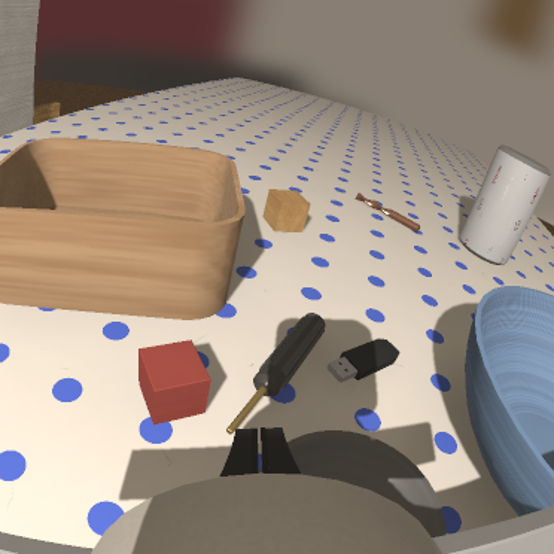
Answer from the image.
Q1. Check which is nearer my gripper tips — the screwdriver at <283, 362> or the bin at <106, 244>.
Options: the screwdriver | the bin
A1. the screwdriver

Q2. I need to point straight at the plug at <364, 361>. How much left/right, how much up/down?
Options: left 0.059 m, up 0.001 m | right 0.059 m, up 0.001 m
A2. right 0.059 m, up 0.001 m

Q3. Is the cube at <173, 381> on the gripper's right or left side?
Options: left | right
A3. left

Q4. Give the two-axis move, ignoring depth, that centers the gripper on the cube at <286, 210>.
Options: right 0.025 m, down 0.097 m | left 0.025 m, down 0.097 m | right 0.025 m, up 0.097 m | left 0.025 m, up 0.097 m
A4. right 0.025 m, up 0.097 m

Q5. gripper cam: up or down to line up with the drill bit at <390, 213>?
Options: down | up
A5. up

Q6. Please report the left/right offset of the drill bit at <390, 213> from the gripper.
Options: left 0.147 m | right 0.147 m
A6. right 0.147 m

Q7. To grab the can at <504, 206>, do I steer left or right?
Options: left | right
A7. right

